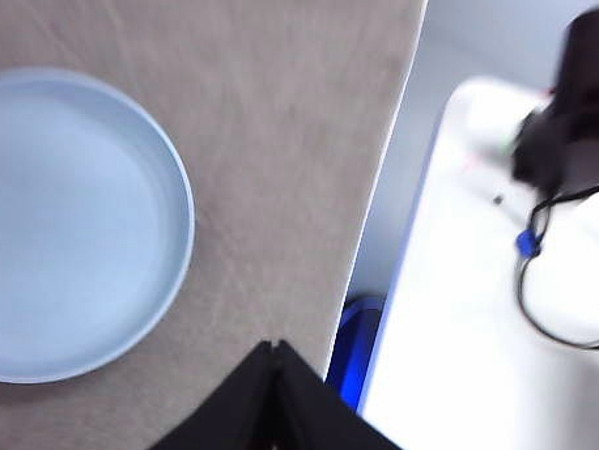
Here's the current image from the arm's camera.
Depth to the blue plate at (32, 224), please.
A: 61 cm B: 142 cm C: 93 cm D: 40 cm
D
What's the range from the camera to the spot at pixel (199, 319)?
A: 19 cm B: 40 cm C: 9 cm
B
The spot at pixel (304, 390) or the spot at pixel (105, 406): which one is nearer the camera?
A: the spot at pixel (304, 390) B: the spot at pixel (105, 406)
A
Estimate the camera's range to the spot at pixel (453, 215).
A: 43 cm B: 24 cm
A
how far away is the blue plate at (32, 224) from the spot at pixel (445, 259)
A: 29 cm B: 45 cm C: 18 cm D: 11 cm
A
